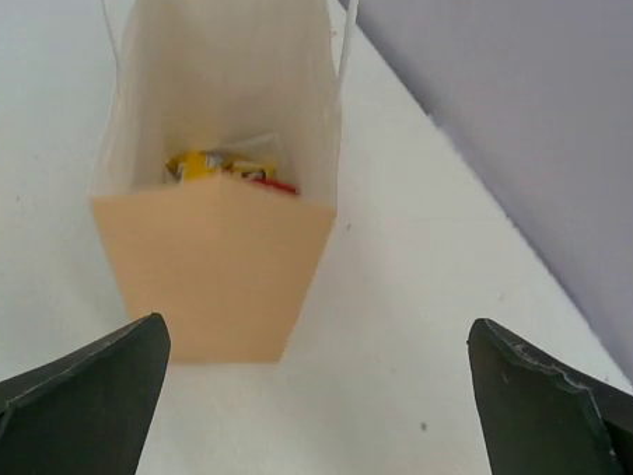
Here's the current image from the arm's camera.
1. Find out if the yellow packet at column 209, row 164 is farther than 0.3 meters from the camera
yes
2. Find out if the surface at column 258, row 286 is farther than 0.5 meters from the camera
no
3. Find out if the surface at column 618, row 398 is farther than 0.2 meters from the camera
no
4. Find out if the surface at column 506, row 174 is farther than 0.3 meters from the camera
yes
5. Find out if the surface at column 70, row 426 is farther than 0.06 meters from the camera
yes
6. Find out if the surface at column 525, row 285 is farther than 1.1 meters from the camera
no
